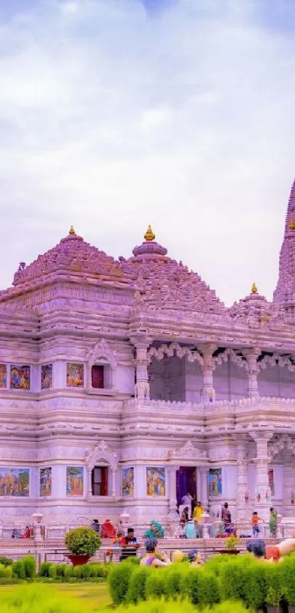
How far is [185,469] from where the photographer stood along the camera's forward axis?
50625 mm

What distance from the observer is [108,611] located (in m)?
17.5

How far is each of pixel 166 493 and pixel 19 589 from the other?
3049 cm

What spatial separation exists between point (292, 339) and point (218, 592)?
3663 centimetres

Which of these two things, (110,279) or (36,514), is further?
(110,279)

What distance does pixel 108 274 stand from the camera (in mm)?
51469

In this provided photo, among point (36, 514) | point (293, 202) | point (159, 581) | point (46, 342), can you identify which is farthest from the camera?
point (293, 202)

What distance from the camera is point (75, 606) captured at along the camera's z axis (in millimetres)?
17234

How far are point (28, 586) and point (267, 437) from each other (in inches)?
1180

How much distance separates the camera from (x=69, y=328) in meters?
48.8

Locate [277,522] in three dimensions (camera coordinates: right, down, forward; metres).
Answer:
(5.38, 8.93, 46.25)

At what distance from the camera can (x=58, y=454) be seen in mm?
47750

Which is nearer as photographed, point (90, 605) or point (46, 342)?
point (90, 605)

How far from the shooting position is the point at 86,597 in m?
24.2

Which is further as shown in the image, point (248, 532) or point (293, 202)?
point (293, 202)

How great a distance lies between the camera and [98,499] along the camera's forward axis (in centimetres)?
4856

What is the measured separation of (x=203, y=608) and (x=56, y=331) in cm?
3043

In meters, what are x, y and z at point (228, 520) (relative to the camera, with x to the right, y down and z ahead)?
(3.39, 8.94, 46.81)

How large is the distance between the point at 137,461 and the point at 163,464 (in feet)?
4.38

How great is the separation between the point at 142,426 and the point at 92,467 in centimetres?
279

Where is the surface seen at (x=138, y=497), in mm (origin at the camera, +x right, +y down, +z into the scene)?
(-377, 8193, 48156)

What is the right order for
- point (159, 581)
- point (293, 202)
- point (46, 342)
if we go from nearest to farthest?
1. point (159, 581)
2. point (46, 342)
3. point (293, 202)

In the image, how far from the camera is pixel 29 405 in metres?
49.6
